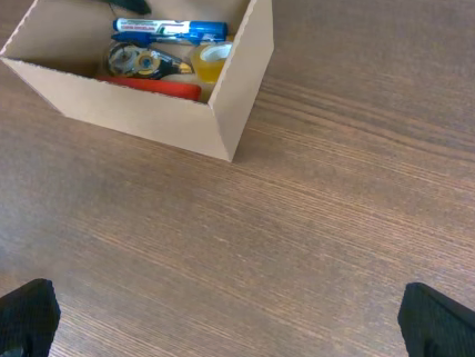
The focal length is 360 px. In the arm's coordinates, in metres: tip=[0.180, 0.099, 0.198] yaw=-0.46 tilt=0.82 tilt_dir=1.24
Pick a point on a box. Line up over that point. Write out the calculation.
Box: at (57, 45)
Going straight down, the gripper lands at: (266, 306)
Gap right in the image ≈ -0.189 m
Gap up in the image ≈ 0.228 m
Image right, in the arm's axes = (cos(yaw), sin(yaw)) = (cos(-0.46), sin(-0.46)) = (0.896, -0.444)
Image up, in the arm's axes = (-sin(yaw), cos(yaw)) = (0.444, 0.896)
Move = gap right × image right + gap up × image up = -0.189 × (0.896, -0.444) + 0.228 × (0.444, 0.896) = (-0.068, 0.288) m
Goal = tip + move = (0.180, 0.099) + (-0.068, 0.288) = (0.112, 0.387) m
Length of the move = √((-0.068)² + 0.288²) = 0.296 m
Lined up to begin with (within 0.02 m)? 0.296 ≥ 0.02, so no
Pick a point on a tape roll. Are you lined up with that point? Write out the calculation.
Tape roll: at (209, 56)
Going straight down, the gripper lands at: (266, 306)
Gap right in the image ≈ -0.050 m
Gap up in the image ≈ 0.234 m
Image right, in the arm's axes = (cos(yaw), sin(yaw)) = (cos(-0.46), sin(-0.46)) = (0.896, -0.444)
Image up, in the arm's axes = (-sin(yaw), cos(yaw)) = (0.444, 0.896)
Move = gap right × image right + gap up × image up = -0.050 × (0.896, -0.444) + 0.234 × (0.444, 0.896) = (0.059, 0.232) m
Goal = tip + move = (0.180, 0.099) + (0.059, 0.232) = (0.239, 0.331) m
Length of the move = √(0.059² + 0.232²) = 0.239 m
Lined up (within 0.02 m)? 0.239 ≥ 0.02, so no
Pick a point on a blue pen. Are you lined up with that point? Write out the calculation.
Blue pen: at (142, 32)
Going straight down, the gripper lands at: (266, 306)
Gap right in the image ≈ -0.125 m
Gap up in the image ≈ 0.272 m
Image right, in the arm's axes = (cos(yaw), sin(yaw)) = (cos(-0.46), sin(-0.46)) = (0.896, -0.444)
Image up, in the arm's axes = (-sin(yaw), cos(yaw)) = (0.444, 0.896)
Move = gap right × image right + gap up × image up = -0.125 × (0.896, -0.444) + 0.272 × (0.444, 0.896) = (0.009, 0.299) m
Goal = tip + move = (0.180, 0.099) + (0.009, 0.299) = (0.189, 0.398) m
Length of the move = √(0.009² + 0.299²) = 0.299 m
Lined up (within 0.02 m)? 0.299 ≥ 0.02, so no
